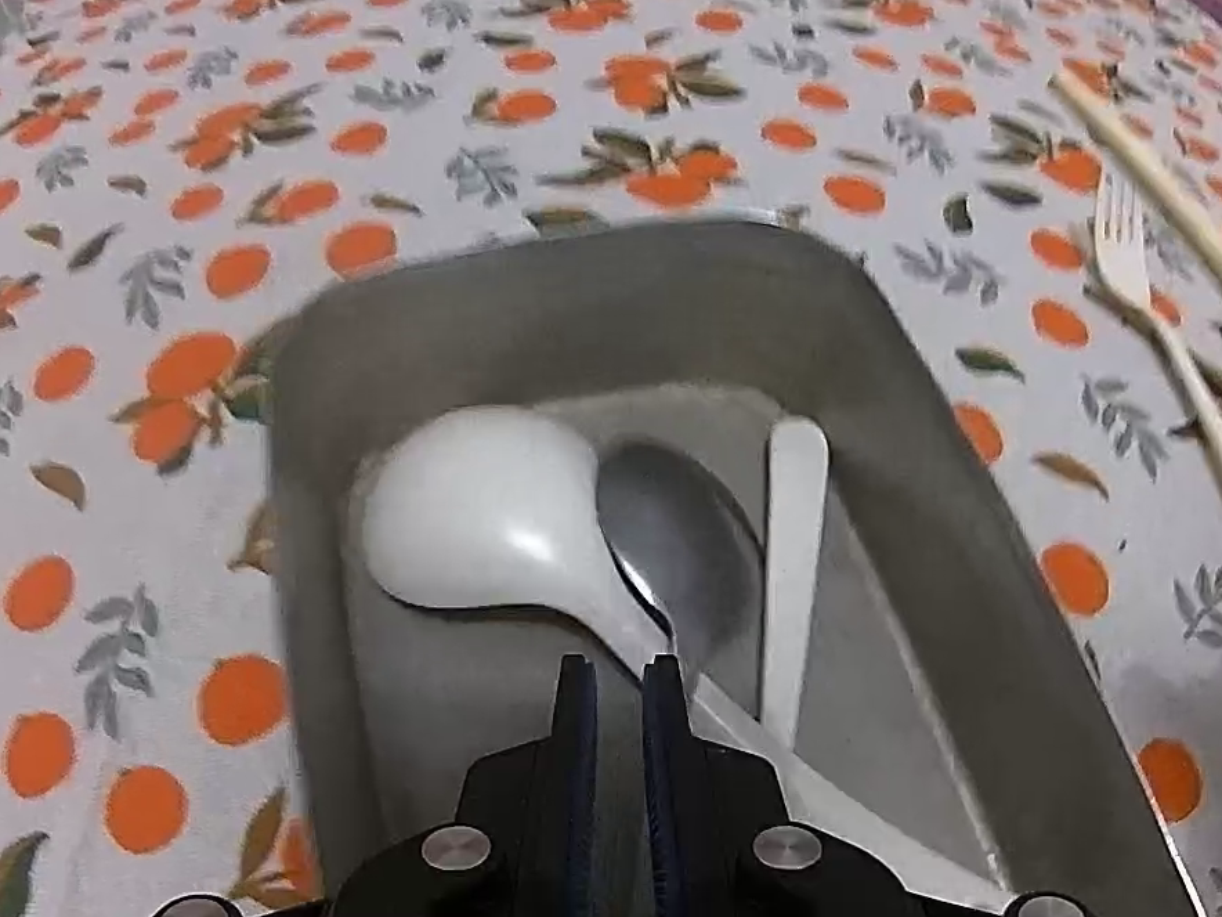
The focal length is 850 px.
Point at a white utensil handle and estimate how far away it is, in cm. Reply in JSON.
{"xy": [796, 555], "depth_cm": 18.2}
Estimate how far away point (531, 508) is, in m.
0.166
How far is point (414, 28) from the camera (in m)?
0.335
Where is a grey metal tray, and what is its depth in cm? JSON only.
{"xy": [845, 361], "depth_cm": 18.3}
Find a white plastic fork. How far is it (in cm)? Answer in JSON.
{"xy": [1170, 347], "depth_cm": 23.9}
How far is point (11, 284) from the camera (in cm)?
23.4
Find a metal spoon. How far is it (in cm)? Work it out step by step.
Position in the image: (679, 541)
Endpoints: (626, 440), (751, 668)
Size in pixels = sqrt((751 - 626)^2 + (668 - 440)^2) = 260 px
Real size: about 5.5 cm
Distance = focal length * real size / size in pixels = 850 * 5.5 / 260 = 18.0 cm
